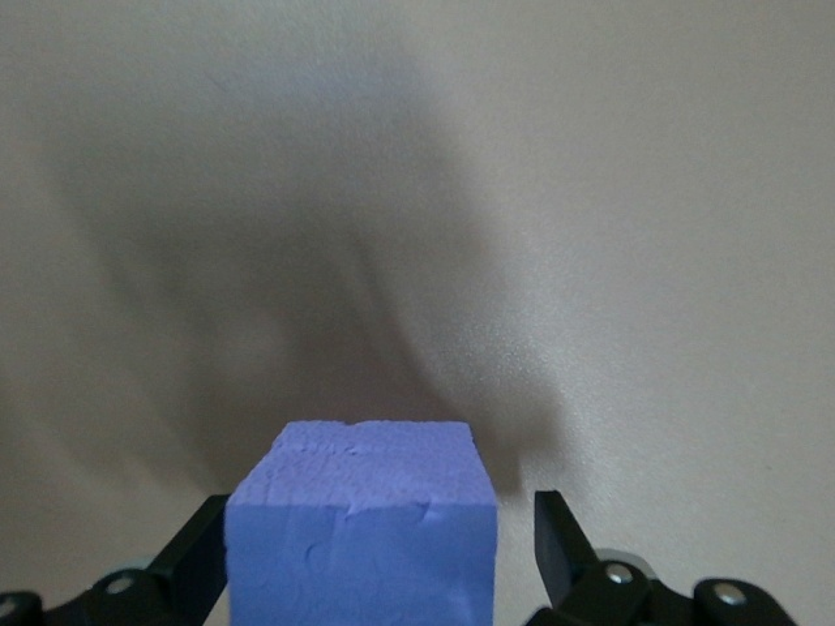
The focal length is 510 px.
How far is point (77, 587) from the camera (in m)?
0.163
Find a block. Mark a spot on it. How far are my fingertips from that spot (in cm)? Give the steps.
Where the fingertips would meet: pixel (387, 498), depth: about 16.4 cm
Block: pixel (363, 524), depth: about 10.6 cm
Forward = object depth - fingertip depth = 10.6 - 16.4 = -5.8 cm
Right of the fingertips: about -0.1 cm
Down from the fingertips: about -1.5 cm
Total distance = sqrt(forward^2 + right^2 + down^2) = sqrt((-5.8)^2 + (-0.1)^2 + (-1.5)^2) = 6.0 cm
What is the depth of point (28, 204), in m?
0.155
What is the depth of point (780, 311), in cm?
16.2
